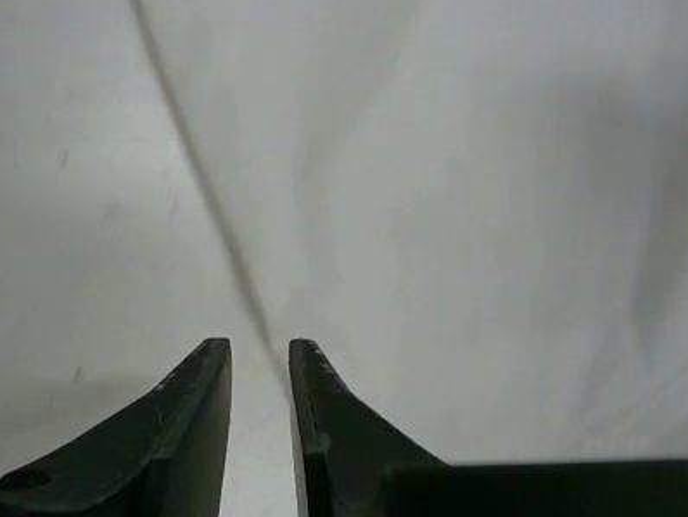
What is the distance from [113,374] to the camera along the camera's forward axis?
7.64 inches

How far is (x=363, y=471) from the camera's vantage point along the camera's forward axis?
0.080m

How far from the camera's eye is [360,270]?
23.1 centimetres

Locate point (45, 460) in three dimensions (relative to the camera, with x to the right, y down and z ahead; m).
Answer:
(-0.037, 0.025, 0.079)

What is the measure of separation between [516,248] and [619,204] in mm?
55

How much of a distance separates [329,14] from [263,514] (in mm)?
166

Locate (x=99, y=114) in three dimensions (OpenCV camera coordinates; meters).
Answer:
(-0.072, -0.042, 0.193)

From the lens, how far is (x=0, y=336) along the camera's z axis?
180 millimetres

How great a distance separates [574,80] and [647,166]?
50mm

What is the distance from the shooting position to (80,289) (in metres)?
0.190

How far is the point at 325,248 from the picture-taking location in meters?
0.226

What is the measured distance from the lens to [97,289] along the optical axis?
0.192m

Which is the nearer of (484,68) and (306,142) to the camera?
(306,142)

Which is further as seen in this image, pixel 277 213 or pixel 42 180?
pixel 277 213

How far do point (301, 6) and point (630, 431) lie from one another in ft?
0.698

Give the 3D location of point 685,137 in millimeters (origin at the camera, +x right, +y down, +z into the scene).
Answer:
(144, -51, 302)

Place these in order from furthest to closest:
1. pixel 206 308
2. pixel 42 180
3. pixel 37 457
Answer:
pixel 206 308 → pixel 42 180 → pixel 37 457

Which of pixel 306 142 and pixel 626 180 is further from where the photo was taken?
pixel 626 180

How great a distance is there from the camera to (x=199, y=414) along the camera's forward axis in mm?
117

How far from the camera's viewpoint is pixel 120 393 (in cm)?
19.5

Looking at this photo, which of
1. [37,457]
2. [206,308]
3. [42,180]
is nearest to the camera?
[37,457]

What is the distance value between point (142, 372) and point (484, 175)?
14.1 centimetres

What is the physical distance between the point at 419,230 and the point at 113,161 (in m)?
0.107
